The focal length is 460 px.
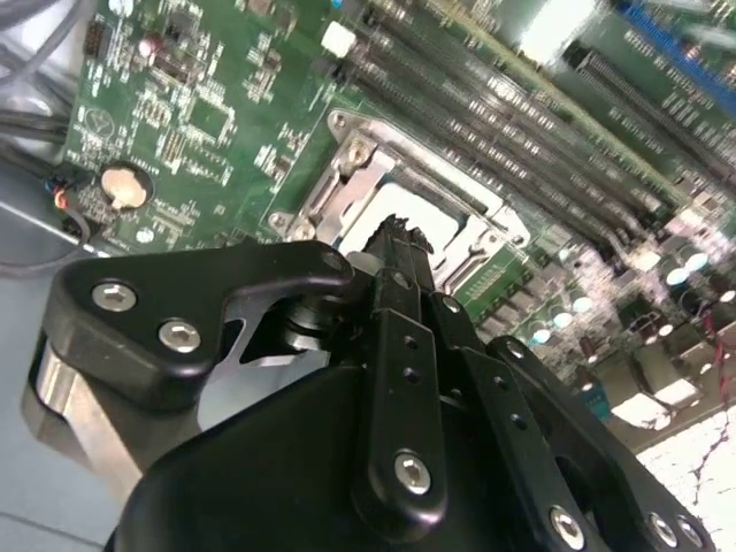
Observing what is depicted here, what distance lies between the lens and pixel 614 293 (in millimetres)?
218

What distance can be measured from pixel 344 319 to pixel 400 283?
0.019 metres

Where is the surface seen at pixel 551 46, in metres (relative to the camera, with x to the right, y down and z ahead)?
(0.065, -0.079, 0.158)

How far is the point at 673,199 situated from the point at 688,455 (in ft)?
0.392

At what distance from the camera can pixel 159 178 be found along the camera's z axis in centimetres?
20.4

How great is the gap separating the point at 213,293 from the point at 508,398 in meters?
0.059

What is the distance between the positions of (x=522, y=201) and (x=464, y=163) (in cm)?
3.1

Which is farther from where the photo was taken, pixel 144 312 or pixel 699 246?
pixel 699 246

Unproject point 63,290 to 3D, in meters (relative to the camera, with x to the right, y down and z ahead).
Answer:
(-0.045, 0.002, 0.067)

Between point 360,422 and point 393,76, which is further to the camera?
point 393,76

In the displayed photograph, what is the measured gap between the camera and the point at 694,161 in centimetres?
16.7

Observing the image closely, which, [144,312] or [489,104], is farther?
[489,104]

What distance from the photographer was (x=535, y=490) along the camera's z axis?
6.7 cm

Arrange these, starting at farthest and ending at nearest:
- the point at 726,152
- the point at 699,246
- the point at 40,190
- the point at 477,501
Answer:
the point at 40,190, the point at 699,246, the point at 726,152, the point at 477,501

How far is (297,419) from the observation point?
0.071 meters

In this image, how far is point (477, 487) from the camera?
73mm

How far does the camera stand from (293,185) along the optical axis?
0.656 ft

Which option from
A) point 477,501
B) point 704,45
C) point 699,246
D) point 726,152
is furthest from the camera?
point 699,246

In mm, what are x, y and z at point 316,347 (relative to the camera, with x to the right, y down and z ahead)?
(-12, 18, 109)

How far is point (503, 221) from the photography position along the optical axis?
0.651 feet

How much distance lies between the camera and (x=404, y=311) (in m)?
0.107

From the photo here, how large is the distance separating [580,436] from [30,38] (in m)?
0.244
